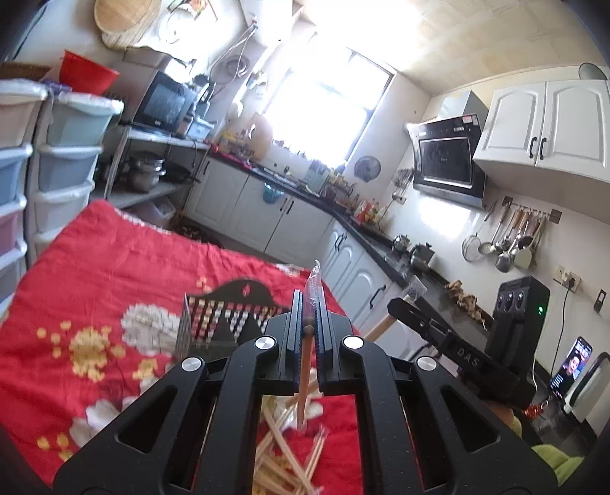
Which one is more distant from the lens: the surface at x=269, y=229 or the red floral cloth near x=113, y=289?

The surface at x=269, y=229.

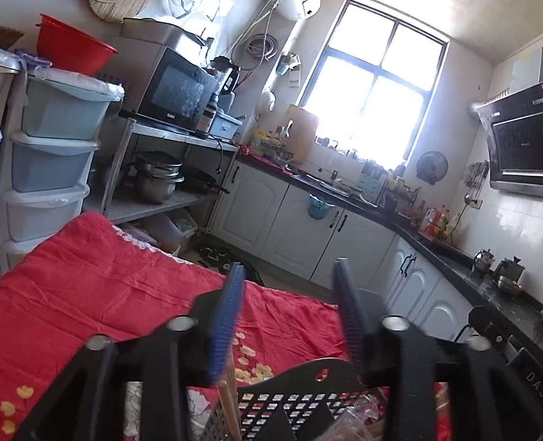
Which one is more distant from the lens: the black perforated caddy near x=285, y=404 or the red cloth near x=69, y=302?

The red cloth.

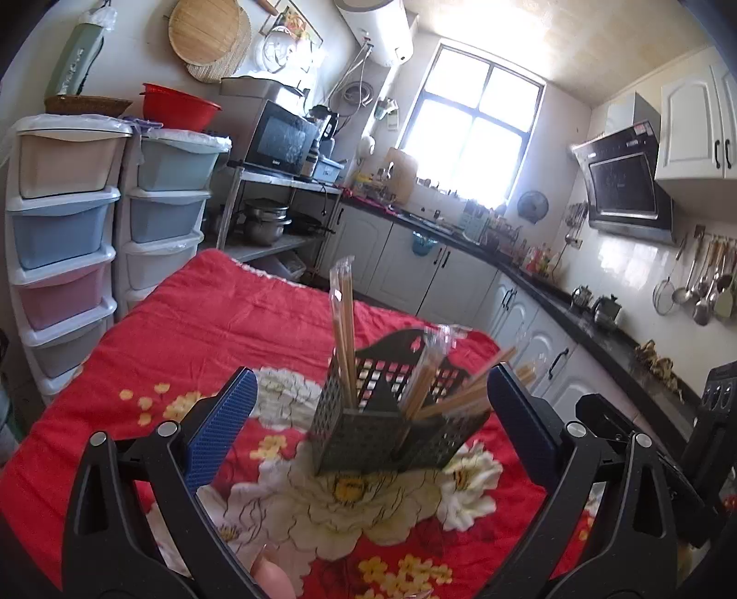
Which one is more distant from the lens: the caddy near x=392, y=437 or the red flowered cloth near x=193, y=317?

The red flowered cloth.

